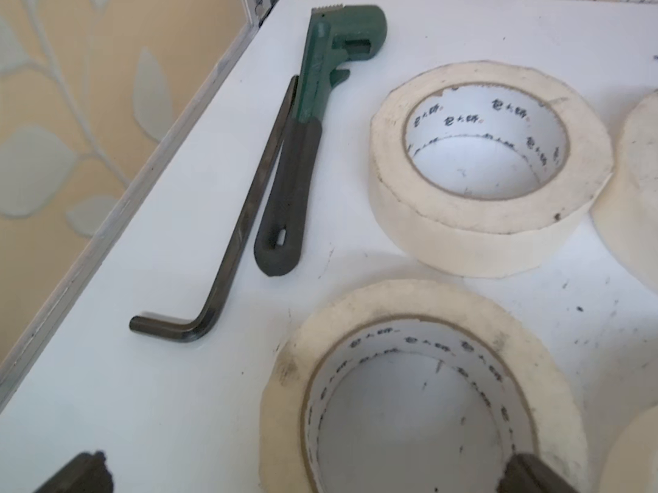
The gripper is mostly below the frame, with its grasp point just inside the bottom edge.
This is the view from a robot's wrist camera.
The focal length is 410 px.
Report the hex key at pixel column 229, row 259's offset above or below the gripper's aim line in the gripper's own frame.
2.5 cm down.
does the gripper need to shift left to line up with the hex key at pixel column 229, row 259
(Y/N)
Y.
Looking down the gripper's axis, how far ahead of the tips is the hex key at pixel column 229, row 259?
Roughly 14.3 cm.
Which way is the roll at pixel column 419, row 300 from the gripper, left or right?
Right.
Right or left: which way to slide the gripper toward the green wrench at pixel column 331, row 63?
Right.
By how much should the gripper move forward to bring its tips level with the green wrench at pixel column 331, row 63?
Roughly 25.1 cm.
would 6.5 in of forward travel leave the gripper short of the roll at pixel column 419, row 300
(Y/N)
N.
